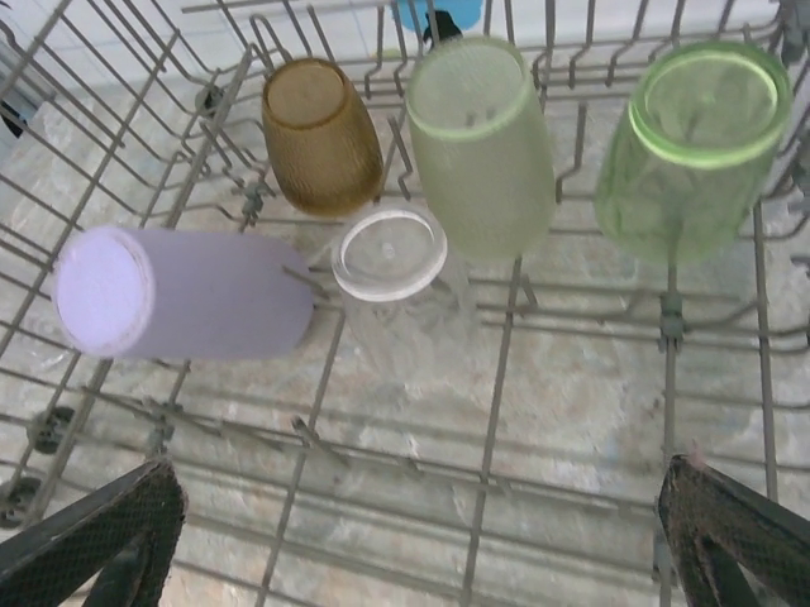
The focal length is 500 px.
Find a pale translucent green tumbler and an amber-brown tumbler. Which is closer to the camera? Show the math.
Pale translucent green tumbler: pixel (481, 146), depth ≈ 22.0 cm
Amber-brown tumbler: pixel (320, 137), depth ≈ 27.3 cm
Depths: 22.0 < 27.3
Closer: pale translucent green tumbler
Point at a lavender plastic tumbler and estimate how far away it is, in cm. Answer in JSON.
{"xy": [177, 297], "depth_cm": 22.9}
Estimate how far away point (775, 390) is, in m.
0.28
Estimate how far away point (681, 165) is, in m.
0.21
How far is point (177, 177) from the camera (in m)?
0.49
